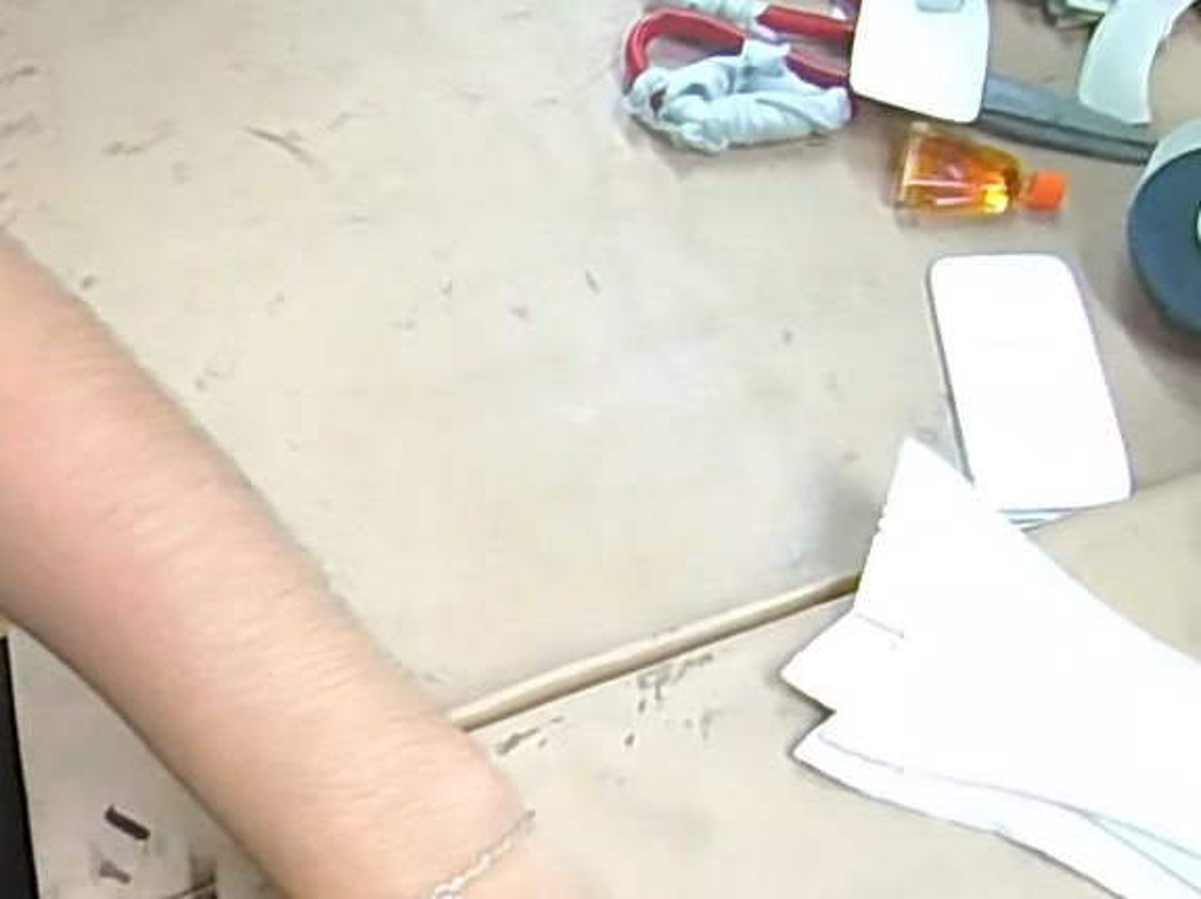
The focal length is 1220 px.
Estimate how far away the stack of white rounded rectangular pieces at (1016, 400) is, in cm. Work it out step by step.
Edge pixels: (1000, 254), (1057, 513)
Physical size ~ 9.4 cm
Size in the image = sqrt((1057 - 1000)**2 + (513 - 254)**2) = 265 px
Depth = focal length * physical size / size in the image = 1220 * 9.4 / 265 = 43.3 cm
